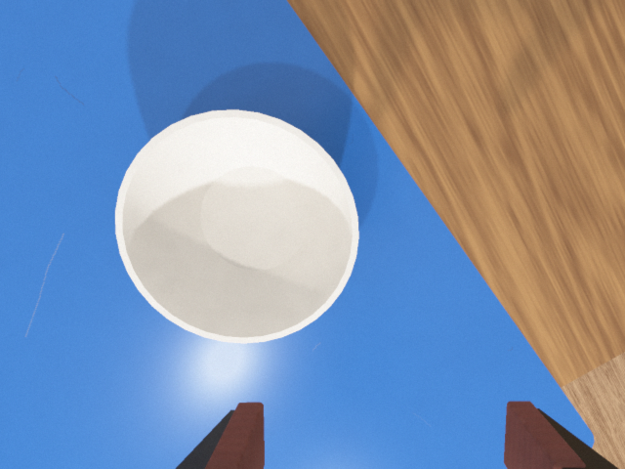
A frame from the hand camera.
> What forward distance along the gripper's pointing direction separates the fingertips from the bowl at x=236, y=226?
Approx. 12.2 centimetres.
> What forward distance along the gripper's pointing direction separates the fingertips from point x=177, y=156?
Approx. 9.9 centimetres.
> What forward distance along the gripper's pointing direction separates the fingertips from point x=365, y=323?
Approx. 13.7 centimetres.
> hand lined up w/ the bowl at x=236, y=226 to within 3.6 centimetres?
no
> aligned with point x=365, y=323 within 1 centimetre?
no
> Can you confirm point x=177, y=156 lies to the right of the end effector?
no
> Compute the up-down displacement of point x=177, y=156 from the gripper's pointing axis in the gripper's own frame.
About 7.3 centimetres up.
